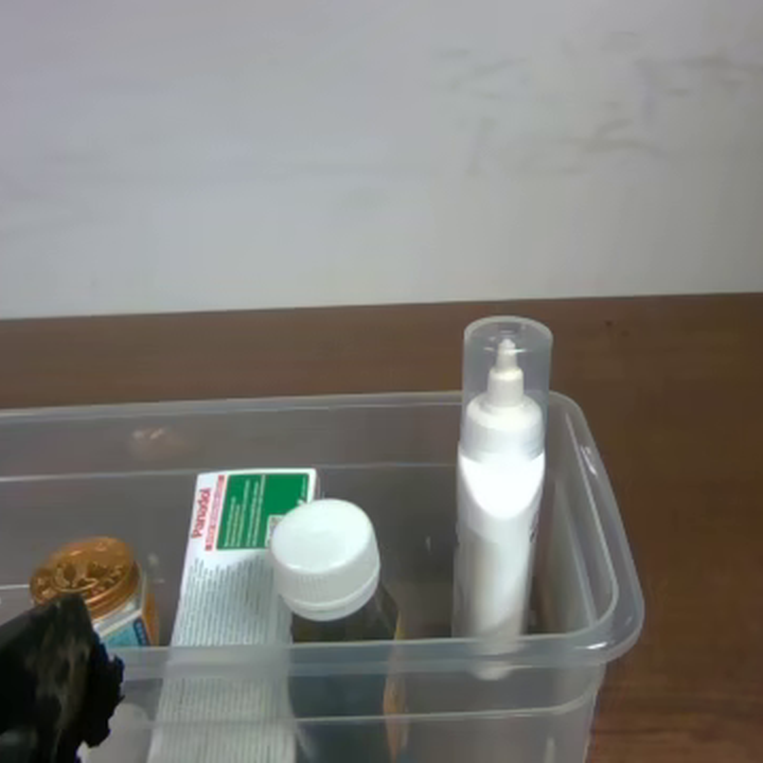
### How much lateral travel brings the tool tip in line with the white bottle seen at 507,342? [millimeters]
right: 27 mm

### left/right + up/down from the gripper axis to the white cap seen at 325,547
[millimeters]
left: 28 mm / down: 53 mm

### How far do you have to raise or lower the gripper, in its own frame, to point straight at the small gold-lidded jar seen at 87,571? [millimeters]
down: 116 mm

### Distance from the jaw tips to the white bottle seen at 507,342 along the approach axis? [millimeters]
147 mm

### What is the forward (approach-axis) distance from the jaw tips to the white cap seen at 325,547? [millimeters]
85 mm

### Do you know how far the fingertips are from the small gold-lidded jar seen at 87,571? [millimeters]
233 mm

